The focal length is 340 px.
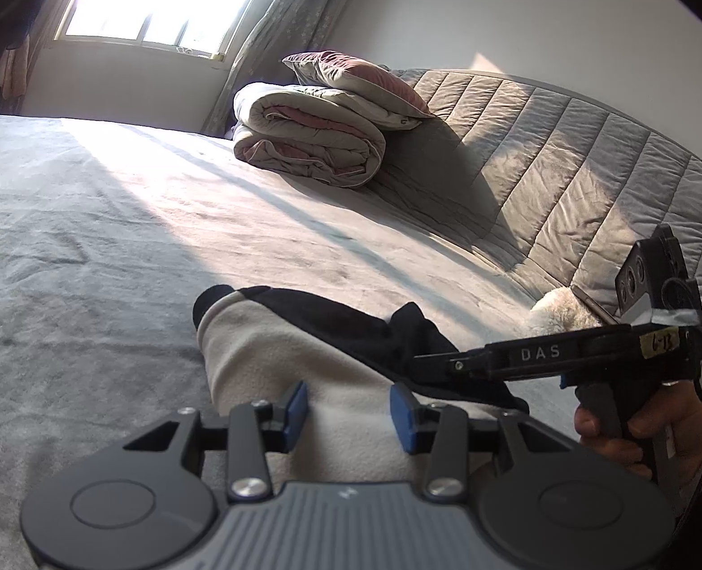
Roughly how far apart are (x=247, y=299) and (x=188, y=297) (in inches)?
3.83

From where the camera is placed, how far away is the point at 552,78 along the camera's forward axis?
0.835m

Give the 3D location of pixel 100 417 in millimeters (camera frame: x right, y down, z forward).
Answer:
(-130, 66, 127)

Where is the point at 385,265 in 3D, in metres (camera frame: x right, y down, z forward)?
(0.055, -0.032, 0.540)

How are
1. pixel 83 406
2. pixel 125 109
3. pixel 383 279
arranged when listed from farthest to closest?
pixel 125 109, pixel 383 279, pixel 83 406

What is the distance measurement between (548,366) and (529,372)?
1.1 cm

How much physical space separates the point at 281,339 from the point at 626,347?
18.1 centimetres

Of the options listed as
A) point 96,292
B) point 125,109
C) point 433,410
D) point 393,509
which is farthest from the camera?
point 125,109

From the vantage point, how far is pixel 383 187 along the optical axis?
1.173 m

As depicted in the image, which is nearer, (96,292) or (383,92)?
(96,292)

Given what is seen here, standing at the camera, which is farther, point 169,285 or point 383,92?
point 383,92

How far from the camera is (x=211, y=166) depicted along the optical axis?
0.731 meters

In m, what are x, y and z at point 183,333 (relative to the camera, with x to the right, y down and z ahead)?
(-0.119, 0.033, 0.216)

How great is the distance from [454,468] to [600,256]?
798 millimetres

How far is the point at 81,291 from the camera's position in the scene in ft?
0.652

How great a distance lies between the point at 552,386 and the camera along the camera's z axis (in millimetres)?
380

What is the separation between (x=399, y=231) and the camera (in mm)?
800

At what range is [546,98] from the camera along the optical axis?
813mm

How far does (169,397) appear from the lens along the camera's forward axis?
6.37 inches

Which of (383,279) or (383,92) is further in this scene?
(383,92)

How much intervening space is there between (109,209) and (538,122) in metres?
1.083

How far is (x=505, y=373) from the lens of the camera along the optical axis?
158 mm

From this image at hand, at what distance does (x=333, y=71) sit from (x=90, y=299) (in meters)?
1.095
